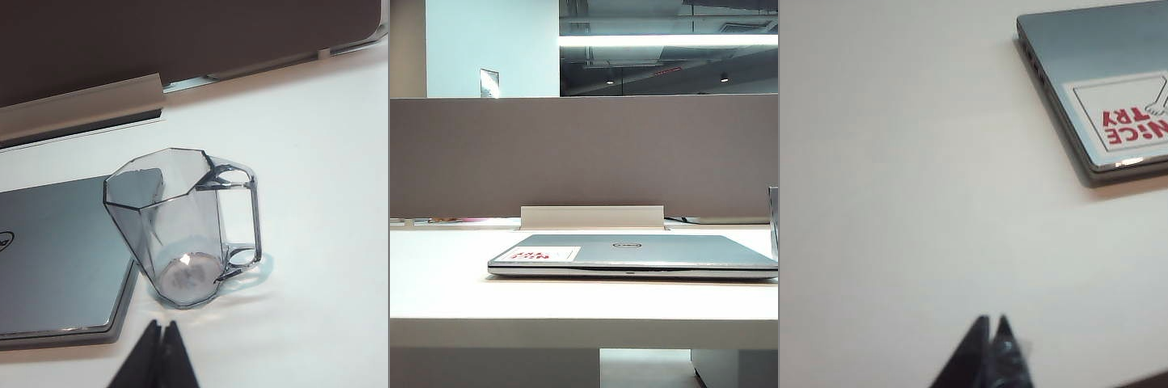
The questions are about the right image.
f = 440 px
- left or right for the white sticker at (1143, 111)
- Right.
